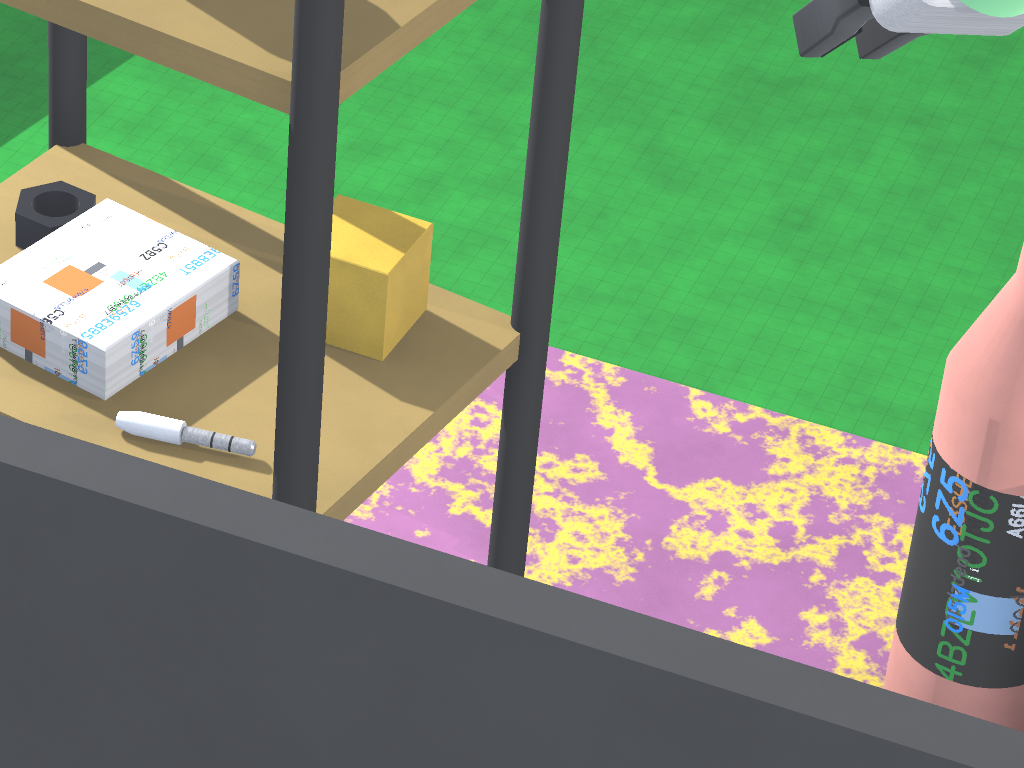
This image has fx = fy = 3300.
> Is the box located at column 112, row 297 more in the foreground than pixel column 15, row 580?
No
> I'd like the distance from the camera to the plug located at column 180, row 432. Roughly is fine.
About 4 feet
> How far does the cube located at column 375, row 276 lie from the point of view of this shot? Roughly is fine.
About 4 feet
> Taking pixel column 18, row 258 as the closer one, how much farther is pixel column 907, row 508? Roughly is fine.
About 1 foot
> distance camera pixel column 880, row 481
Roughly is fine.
About 6 feet
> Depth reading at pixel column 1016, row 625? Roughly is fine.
About 5 feet
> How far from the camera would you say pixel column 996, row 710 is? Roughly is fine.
About 5 feet
